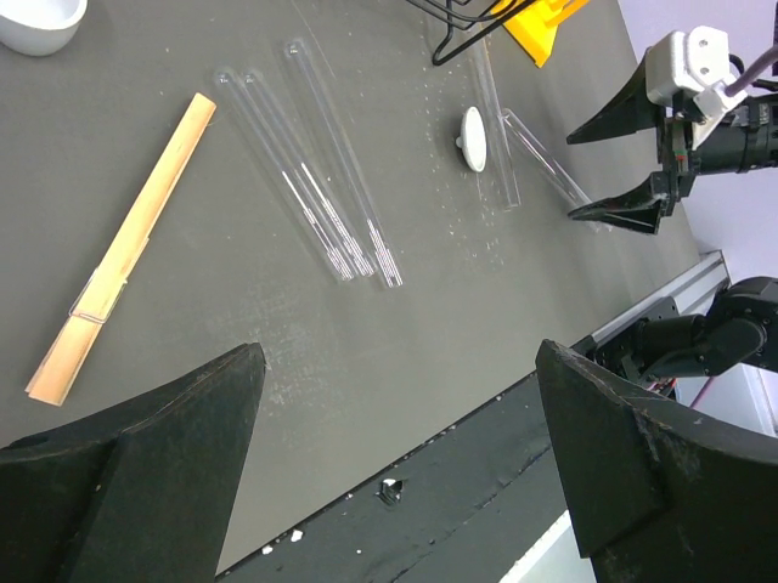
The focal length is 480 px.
<question>distance camera the wooden stick
Answer in inches.</question>
<answer>8.9 in</answer>
<question>What would a ruler say the wooden stick is, lengthwise? Answer in inches.</question>
<answer>7.0 in</answer>
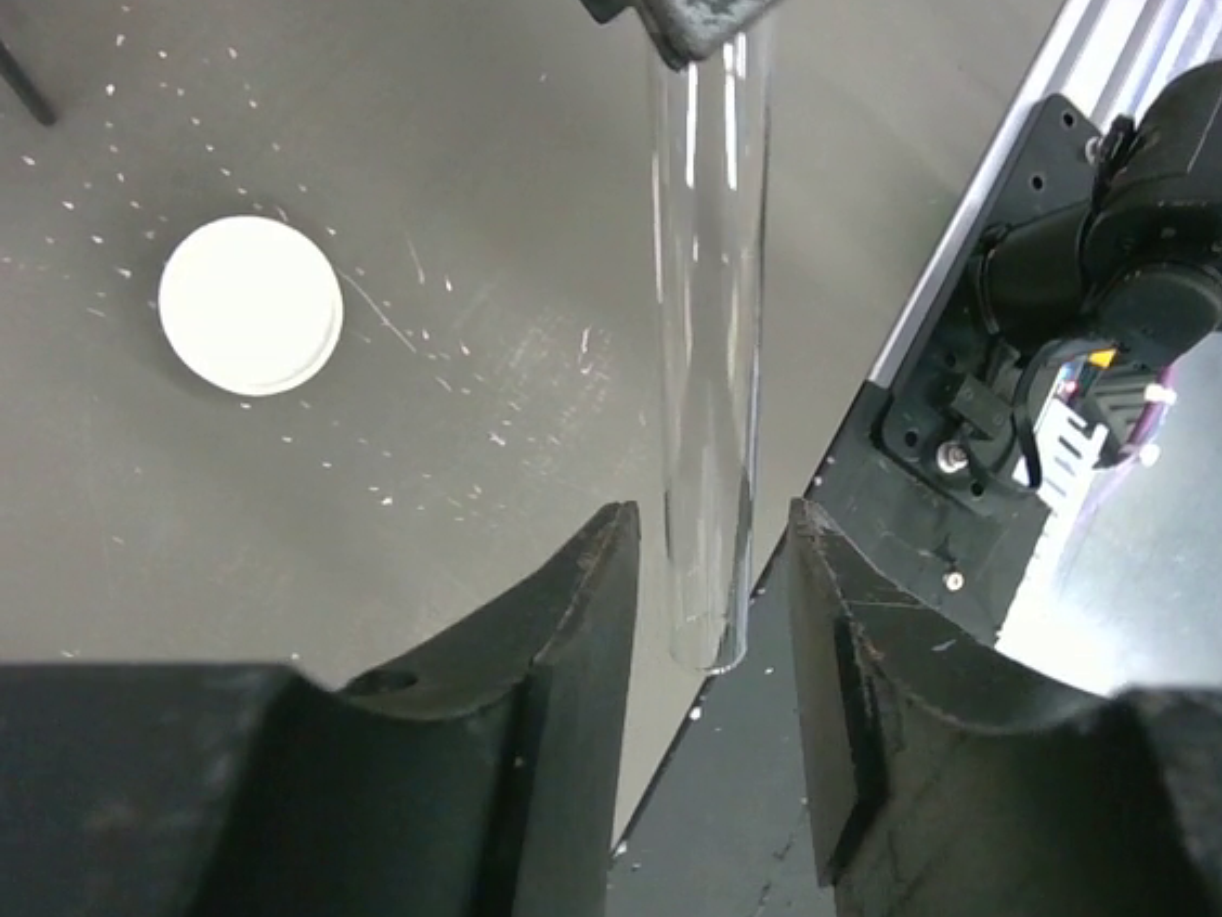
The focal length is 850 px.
<question>distance camera the small white round disc
Answer in inches.</question>
<answer>9.9 in</answer>
